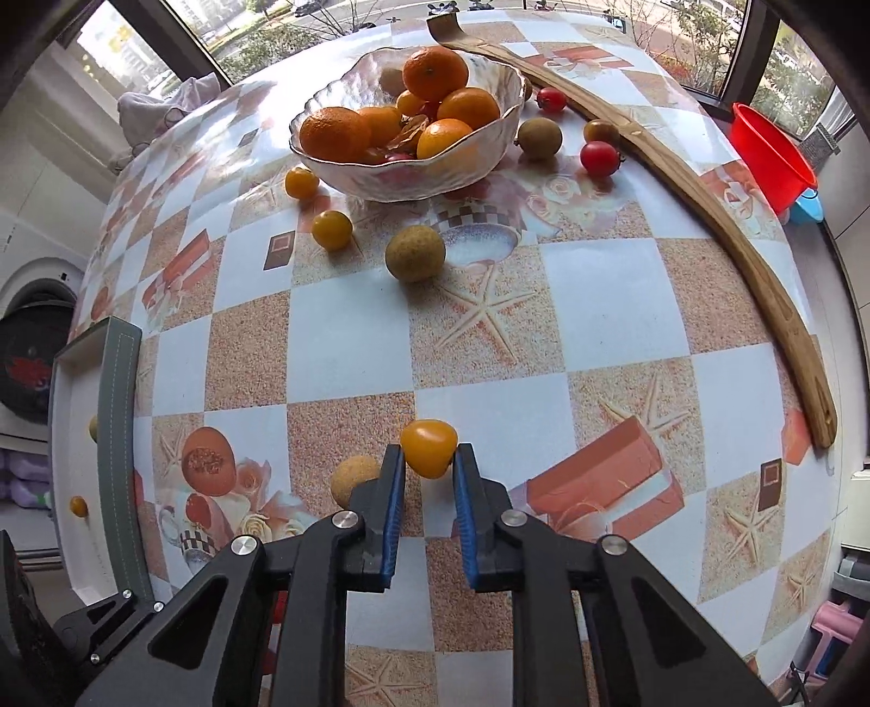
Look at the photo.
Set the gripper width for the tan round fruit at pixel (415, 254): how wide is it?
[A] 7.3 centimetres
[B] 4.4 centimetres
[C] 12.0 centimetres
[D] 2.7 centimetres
[D]
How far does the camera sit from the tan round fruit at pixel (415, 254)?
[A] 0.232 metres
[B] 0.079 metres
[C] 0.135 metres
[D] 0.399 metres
[C]
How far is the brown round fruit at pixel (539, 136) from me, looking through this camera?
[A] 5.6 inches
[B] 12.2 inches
[A]
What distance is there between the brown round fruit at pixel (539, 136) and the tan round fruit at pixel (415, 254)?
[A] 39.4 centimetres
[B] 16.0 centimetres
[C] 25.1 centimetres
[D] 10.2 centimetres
[D]
